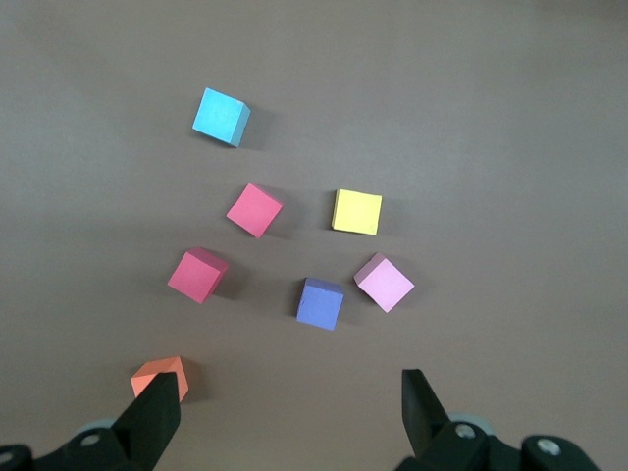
Taking error as where the robot ended minus where it should be, in image x increasing rightward: if it should be at the pink block at (256,208) but ended at the yellow block at (356,211), is the error negative or positive?
positive
If the photo were rotated 180 degrees, would the yellow block at (356,211) be to the left or right of the pink block at (256,208)?
left
